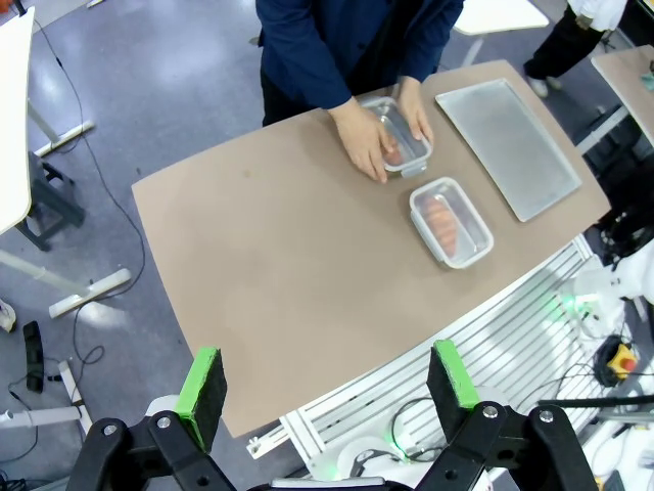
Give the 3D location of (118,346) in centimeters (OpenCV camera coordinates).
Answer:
(-96.3, 43.8, 148.7)

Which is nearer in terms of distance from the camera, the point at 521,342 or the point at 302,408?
the point at 302,408

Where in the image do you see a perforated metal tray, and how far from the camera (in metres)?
[509,144], 0.910 metres

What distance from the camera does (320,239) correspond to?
30.42 inches

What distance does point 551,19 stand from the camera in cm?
262.4

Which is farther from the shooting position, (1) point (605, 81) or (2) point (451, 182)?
(1) point (605, 81)

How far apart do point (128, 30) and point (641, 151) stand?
3.952 m

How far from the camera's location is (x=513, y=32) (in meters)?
2.443

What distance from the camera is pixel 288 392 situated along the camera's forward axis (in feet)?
2.203

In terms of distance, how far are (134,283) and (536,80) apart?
288.3 cm

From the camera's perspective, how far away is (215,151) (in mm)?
815

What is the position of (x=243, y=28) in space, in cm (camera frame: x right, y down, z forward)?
(-55.6, -149.2, 213.3)

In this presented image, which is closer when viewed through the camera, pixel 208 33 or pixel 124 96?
pixel 124 96

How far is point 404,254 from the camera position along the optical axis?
0.782 m

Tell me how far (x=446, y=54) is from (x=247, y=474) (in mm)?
2723

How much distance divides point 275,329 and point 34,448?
173.4cm

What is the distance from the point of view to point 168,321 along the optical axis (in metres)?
1.547

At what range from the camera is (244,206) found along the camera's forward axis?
0.776 metres
